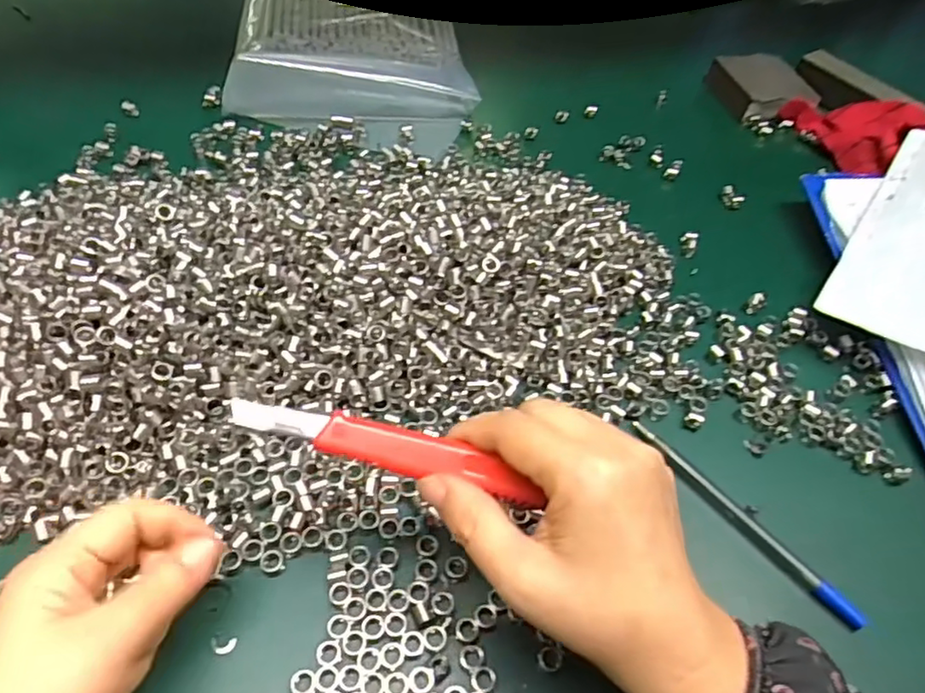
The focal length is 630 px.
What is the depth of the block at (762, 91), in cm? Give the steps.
Edges: (704, 79), (819, 100)
True size parallel to the image plane ≈ 11.1 cm
Size in pixels = √((819 − 704)² + (100 − 79)²) = 117 px
Depth = focal length × true size / size in pixels = 630 × 11.1 / 117 = 59.8 cm
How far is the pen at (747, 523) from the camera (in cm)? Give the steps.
Edges: (634, 421), (863, 628)
True size parallel to the image plane ≈ 16.4 cm
Size in pixels = √((863 − 634)² + (628 − 421)²) = 309 px
Depth = focal length × true size / size in pixels = 630 × 16.4 / 309 = 33.4 cm
